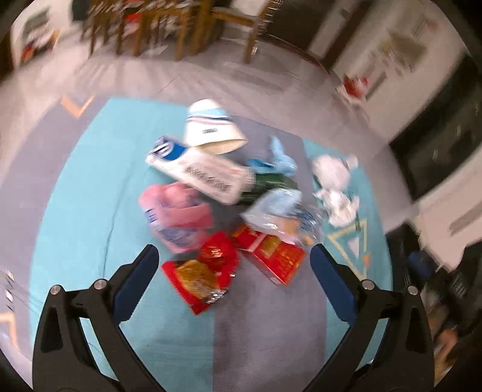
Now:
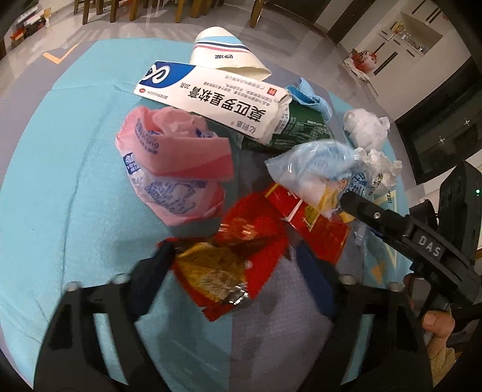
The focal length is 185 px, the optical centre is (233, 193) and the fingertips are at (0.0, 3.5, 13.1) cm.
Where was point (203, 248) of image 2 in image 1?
[191, 264]
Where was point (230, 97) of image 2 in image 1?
[211, 175]
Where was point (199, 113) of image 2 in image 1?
[191, 185]
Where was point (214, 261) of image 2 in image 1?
[198, 273]
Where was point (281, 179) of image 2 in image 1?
[248, 223]
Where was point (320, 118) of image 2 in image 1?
[279, 178]
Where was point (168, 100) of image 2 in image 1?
[171, 172]
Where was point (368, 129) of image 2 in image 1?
[331, 174]
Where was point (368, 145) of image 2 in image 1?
[331, 186]
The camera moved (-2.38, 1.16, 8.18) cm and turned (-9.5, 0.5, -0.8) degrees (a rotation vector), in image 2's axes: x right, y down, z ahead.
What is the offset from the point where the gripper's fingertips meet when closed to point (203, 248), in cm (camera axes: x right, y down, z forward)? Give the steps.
Match in image 1: (191, 264)
Lens distortion: too large to triangulate
Estimated depth ≈ 11.3 cm
Right of the camera ≈ -1.9 cm
Down from the camera ≈ 3.5 cm
Offset = (right, down, depth) - fingertips = (-1.9, 3.5, 11.3) - (0.0, 3.5, 13.1) = (-1.9, 0.0, -1.8) cm
Would the fingertips close on that exact spot? yes
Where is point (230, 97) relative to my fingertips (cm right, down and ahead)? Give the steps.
Match in image 1: (211, 175)
Lens distortion: too large to triangulate
Estimated depth ≈ 11.9 cm
Right of the camera ≈ -0.2 cm
Down from the camera ≈ -6.8 cm
Offset = (right, down, depth) - fingertips = (-0.2, -6.8, 11.9) - (0.0, 3.5, 13.1) = (-0.2, -10.3, -1.2) cm
Would the fingertips close on that exact spot? no
